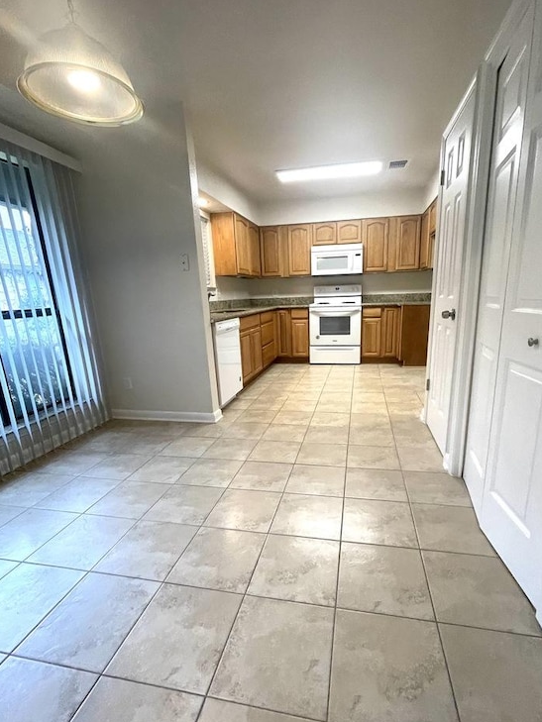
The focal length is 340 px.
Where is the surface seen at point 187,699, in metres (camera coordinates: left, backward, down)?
(0.24, -0.91, 0.97)

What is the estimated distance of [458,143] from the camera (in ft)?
6.62

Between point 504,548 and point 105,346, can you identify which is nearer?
point 504,548

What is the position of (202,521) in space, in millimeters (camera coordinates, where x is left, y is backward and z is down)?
(344, -1693, 828)

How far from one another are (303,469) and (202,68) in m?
2.59

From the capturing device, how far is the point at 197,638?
1.09 meters

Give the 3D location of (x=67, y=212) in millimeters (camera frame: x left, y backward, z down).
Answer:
(1605, -2859, -1166)

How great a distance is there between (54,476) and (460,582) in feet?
7.87

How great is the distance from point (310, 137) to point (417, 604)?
11.8ft

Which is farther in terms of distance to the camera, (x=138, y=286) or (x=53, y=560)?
(x=138, y=286)

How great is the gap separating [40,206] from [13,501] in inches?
80.8

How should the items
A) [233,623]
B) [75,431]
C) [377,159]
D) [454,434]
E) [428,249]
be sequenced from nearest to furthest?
[233,623] → [454,434] → [75,431] → [377,159] → [428,249]

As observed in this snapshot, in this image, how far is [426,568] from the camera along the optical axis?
1293 millimetres

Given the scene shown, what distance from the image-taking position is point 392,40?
202 centimetres

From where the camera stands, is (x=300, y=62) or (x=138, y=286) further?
(x=138, y=286)

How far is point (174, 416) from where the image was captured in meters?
3.19

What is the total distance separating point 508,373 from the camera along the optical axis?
1.34 meters

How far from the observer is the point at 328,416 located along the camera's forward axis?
3069 millimetres

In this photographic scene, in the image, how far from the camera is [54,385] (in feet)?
8.91

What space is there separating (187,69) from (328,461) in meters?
2.64

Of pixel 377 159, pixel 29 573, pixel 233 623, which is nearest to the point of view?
pixel 233 623

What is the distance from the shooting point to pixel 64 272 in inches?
111

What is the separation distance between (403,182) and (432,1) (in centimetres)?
307
